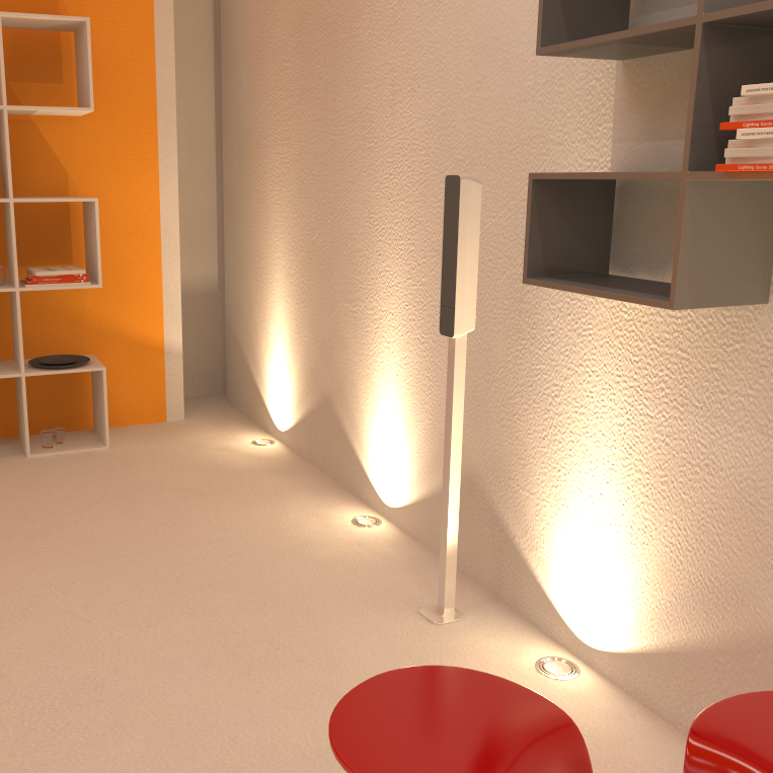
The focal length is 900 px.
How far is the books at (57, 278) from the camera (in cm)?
427.0
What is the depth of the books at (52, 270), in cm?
425.0
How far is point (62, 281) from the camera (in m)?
4.263
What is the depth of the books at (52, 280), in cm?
426.8
